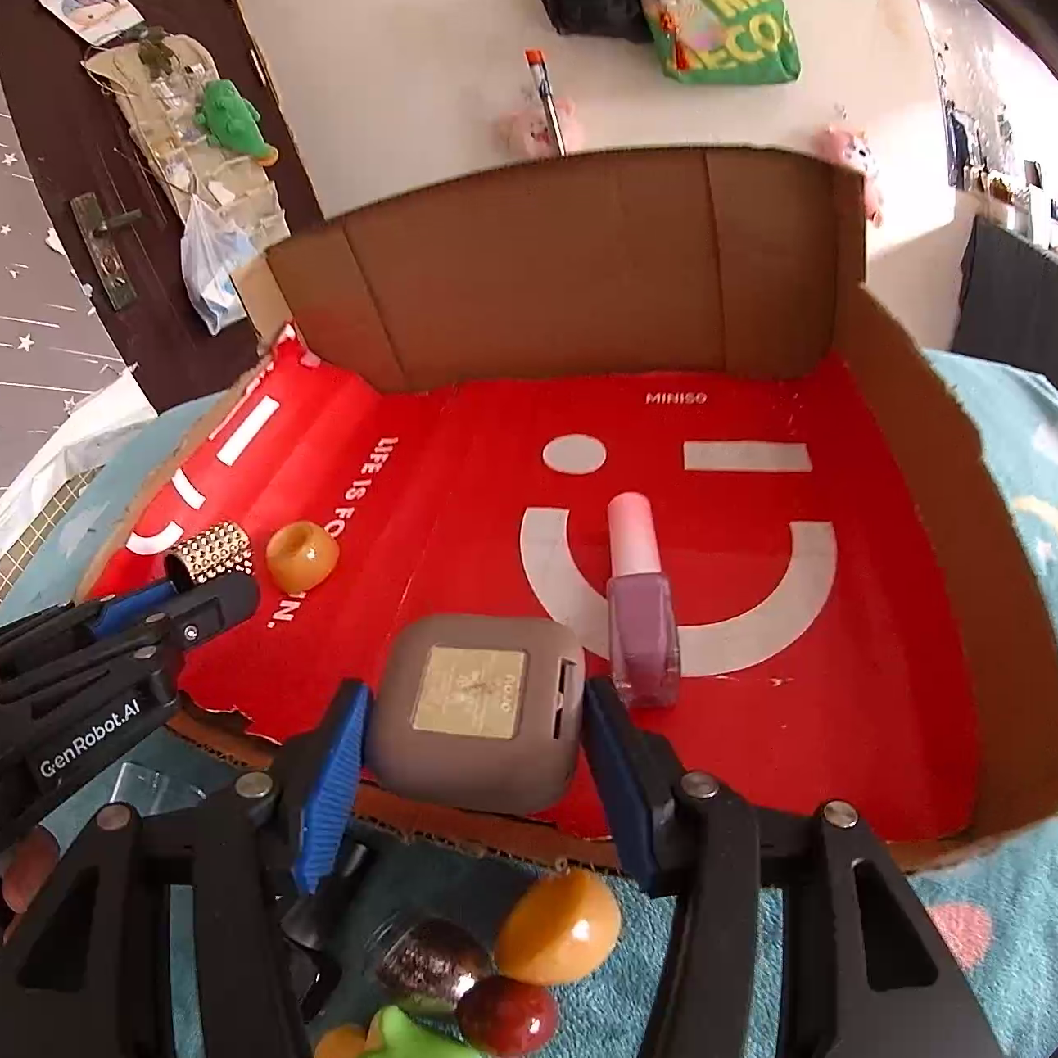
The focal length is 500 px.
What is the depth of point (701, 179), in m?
0.18
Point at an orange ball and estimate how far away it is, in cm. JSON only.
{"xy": [565, 923], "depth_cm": 9.5}
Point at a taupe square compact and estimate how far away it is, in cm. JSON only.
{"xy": [474, 723], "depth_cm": 10.5}
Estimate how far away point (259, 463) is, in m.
0.28
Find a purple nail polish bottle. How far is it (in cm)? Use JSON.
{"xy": [643, 649], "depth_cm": 13.3}
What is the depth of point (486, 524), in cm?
22.8
